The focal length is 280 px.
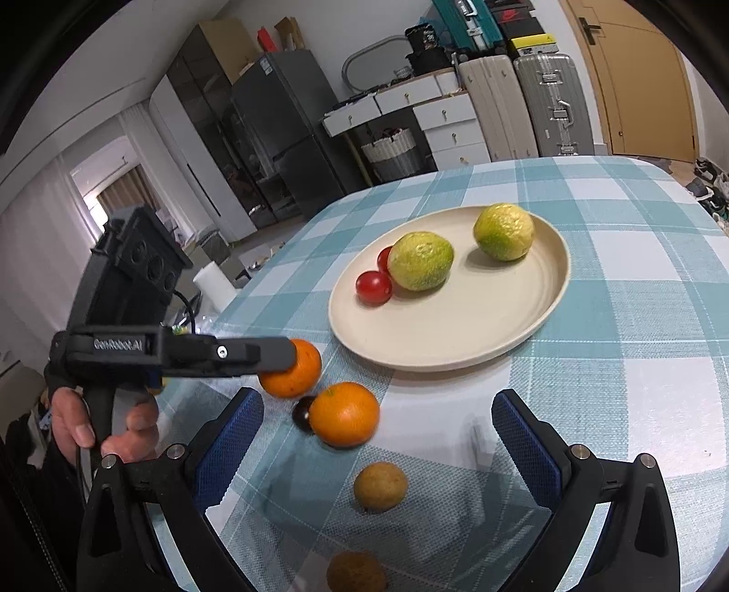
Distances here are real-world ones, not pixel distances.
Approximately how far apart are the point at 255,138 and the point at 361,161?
1079 mm

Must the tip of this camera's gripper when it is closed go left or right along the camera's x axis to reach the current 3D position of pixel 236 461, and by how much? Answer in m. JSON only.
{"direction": "left", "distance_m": 0.053}

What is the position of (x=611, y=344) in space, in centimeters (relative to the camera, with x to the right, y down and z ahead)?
(14.7, 1.9, 13.0)

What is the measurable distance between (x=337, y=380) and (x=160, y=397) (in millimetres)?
332

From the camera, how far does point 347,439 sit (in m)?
0.145

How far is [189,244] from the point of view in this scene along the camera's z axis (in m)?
1.058

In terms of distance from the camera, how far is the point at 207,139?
2.071 metres

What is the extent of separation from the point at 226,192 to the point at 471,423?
3291 millimetres

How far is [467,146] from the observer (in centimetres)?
139.7

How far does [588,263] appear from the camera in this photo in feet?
0.597

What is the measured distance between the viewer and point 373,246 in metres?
0.291

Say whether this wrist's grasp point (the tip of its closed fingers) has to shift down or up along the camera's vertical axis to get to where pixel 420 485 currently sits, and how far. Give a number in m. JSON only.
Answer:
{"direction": "down", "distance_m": 0.054}

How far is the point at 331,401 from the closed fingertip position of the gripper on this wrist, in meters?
0.037

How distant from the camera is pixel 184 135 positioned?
6.745ft

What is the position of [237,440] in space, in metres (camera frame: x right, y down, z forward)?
(-0.052, 0.046, 0.087)

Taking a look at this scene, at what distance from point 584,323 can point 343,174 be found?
208.9 cm

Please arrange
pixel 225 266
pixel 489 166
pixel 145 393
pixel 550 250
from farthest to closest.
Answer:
pixel 225 266 > pixel 489 166 > pixel 550 250 > pixel 145 393

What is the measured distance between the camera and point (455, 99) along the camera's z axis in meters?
1.183

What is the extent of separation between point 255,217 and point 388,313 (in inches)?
121.13

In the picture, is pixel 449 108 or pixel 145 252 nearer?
pixel 145 252

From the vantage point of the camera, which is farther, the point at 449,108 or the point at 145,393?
the point at 449,108

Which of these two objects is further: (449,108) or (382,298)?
(449,108)

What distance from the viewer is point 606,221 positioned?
0.673 ft

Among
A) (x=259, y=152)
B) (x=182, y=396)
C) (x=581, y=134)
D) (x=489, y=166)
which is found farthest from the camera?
(x=259, y=152)

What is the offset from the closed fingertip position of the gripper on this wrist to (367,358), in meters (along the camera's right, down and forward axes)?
(-0.008, -0.009, 0.047)

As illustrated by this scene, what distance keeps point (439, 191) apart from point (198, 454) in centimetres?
43.5

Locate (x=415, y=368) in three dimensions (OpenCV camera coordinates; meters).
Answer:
(0.022, 0.031, 0.159)
